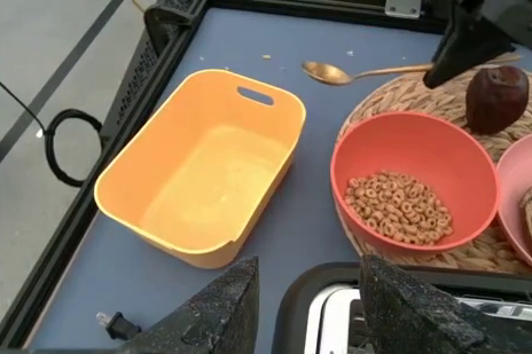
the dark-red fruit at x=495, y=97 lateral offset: 0.211 meters to the right
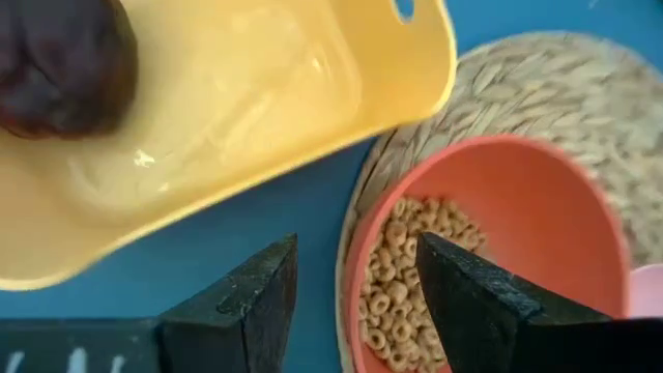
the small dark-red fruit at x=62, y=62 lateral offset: 0.117 meters to the left
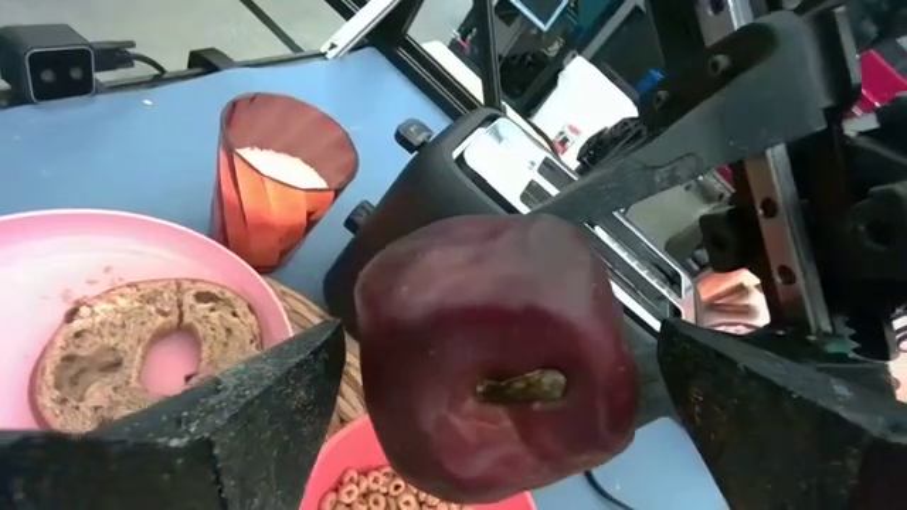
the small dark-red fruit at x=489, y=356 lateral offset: 0.004 meters to the left
